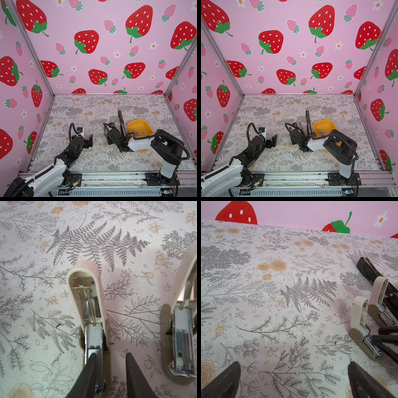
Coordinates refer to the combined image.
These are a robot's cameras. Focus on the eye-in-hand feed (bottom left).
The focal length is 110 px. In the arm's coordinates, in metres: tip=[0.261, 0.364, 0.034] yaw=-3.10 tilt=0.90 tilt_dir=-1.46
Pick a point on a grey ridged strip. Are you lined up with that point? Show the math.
Grey ridged strip: pixel (92, 350)
Where the gripper would land, going straight down: (112, 358)
Gap right in the image ≈ -0.017 m
Gap up in the image ≈ 0.006 m
Image right, in the arm's axes = (cos(yaw), sin(yaw)) = (cos(-3.10), sin(-3.10)) = (-0.999, -0.042)
Image up, in the arm's axes = (-sin(yaw), cos(yaw)) = (0.042, -0.999)
Move = gap right · image right + gap up · image up = -0.017 · (-0.999, -0.042) + 0.006 · (0.042, -0.999) = (0.017, -0.005) m
New position = tip + move = (0.261, 0.364) + (0.017, -0.005) = (0.278, 0.359) m
Distance to move = √(0.017² + (-0.005)²) = 0.018 m
Lined up (within 0.02 m)? 0.018 < 0.02, so yes
